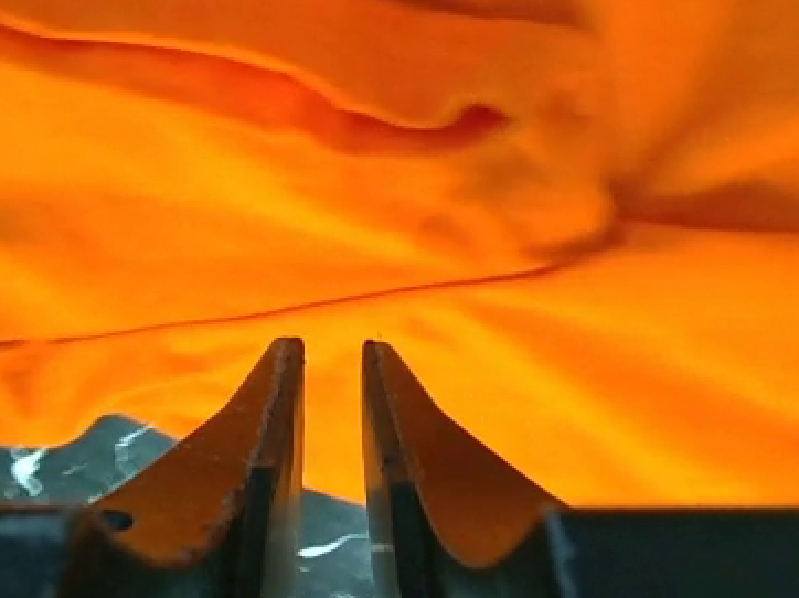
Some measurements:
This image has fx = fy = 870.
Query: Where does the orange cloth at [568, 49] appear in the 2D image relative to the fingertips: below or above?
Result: above
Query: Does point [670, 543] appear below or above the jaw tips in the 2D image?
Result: below
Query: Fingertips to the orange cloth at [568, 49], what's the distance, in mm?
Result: 65
